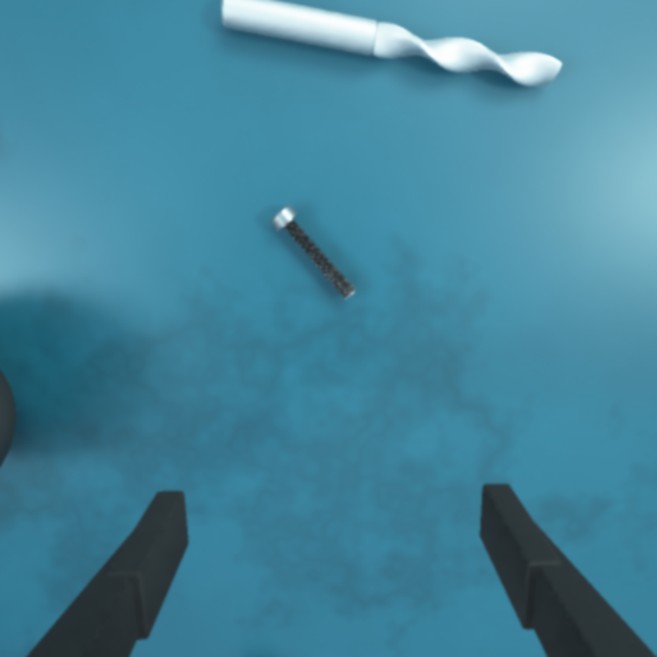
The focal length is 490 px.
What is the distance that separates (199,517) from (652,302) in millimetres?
200

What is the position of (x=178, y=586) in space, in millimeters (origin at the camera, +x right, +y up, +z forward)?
(-65, -113, 215)

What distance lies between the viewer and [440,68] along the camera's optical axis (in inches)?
6.43

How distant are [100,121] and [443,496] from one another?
19.3cm

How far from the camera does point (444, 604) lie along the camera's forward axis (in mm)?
219

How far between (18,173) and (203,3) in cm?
8.6

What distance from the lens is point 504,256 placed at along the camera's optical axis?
0.179m

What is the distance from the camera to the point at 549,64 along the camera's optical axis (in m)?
0.155

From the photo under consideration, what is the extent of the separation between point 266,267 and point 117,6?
0.096m

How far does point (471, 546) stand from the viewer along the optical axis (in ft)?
0.692

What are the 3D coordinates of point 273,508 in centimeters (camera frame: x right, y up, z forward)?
(-2.3, -7.6, 20.6)

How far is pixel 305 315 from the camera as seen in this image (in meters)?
0.185

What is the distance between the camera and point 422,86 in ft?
0.541

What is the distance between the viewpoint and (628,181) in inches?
6.80
